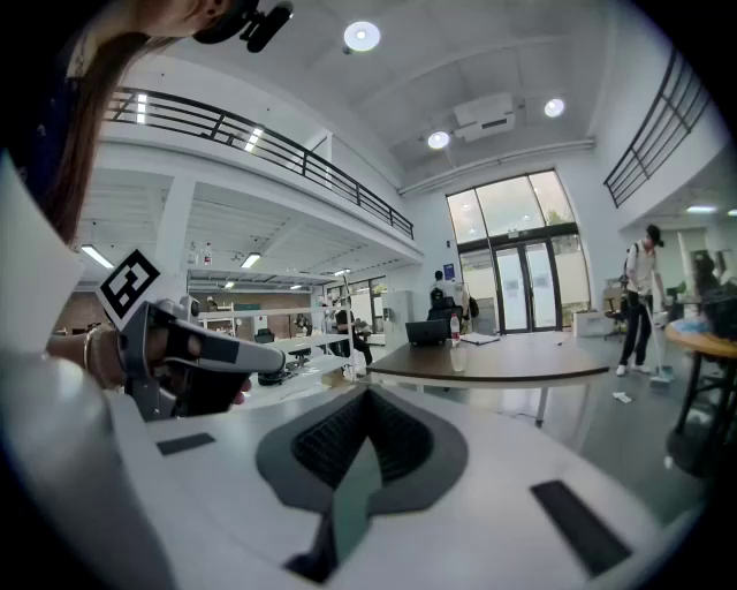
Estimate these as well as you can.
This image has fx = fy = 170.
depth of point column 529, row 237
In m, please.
roughly 3.475 meters
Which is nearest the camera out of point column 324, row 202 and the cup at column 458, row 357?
the cup at column 458, row 357
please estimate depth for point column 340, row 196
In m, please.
roughly 2.440 meters
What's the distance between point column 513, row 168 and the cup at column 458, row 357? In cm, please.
roughly 590.9 centimeters
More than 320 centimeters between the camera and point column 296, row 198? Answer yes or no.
no
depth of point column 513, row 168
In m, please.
roughly 3.359 meters
